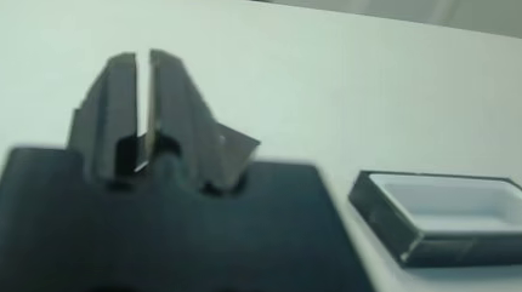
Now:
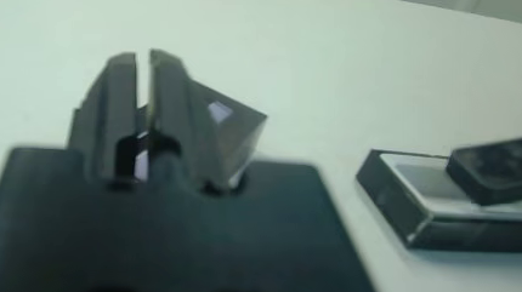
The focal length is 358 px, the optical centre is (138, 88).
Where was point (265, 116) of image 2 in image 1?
[258, 142]
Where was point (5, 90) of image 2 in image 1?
[0, 124]
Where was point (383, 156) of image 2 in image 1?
[372, 177]
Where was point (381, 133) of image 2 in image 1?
[369, 152]
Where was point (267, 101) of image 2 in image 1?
[257, 124]
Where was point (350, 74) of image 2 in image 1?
[335, 93]
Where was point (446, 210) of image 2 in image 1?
[435, 228]
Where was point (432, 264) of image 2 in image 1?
[426, 282]
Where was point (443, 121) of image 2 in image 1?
[426, 137]
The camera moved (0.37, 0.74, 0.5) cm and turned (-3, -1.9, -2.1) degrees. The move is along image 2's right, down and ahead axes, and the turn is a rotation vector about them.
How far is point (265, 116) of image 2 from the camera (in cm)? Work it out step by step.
In image 1: (258, 142)
Lens distortion: small
Corrected for the turn = (258, 142) rotated by (3, 1.9, 2.1) degrees = (269, 128)
Shift in y = 128 - 116 = 12 px
Pixels from centre = 128 - 88 = 40 px
Depth = (focal length · move down - pixels from centre · move ahead) / shift = (358 · 0.74 - 40 · 0.5) / 12 = (264.92 - 20) / 12 = 244.92 / 12 = 20.4 cm
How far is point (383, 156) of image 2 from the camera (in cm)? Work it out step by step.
In image 1: (372, 177)
Lens distortion: small
Corrected for the turn = (372, 177) rotated by (3, 1.9, 2.1) degrees = (383, 168)
Shift in y = 168 - 156 = 12 px
Pixels from centre = 168 - 88 = 80 px
Depth = (focal length · move down - pixels from centre · move ahead) / shift = (358 · 0.74 - 80 · 0.5) / 12 = (264.92 - 40) / 12 = 224.92 / 12 = 18.7 cm
